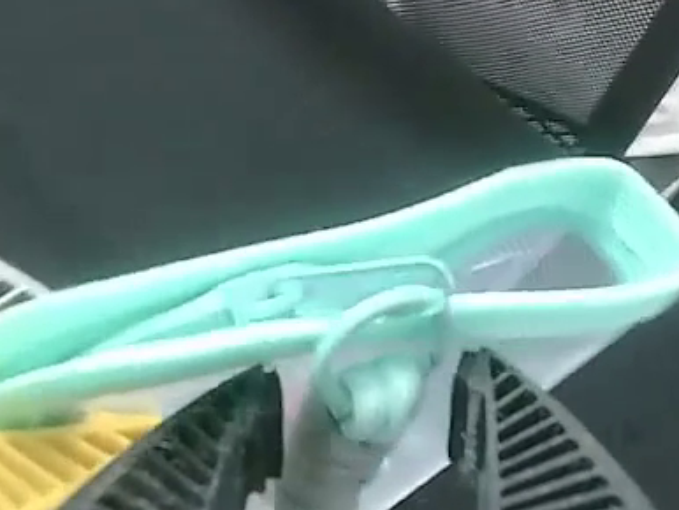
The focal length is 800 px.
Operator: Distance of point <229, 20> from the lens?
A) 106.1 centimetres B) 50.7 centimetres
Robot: B)
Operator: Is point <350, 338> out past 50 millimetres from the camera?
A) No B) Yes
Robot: B)
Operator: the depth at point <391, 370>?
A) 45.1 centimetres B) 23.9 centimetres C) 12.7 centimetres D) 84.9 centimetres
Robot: C)
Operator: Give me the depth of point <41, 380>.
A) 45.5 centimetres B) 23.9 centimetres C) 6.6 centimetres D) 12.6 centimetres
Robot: D)
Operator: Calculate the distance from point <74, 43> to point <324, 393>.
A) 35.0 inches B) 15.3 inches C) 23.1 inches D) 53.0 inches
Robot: B)
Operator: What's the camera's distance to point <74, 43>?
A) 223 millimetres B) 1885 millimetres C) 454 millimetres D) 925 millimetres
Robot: C)
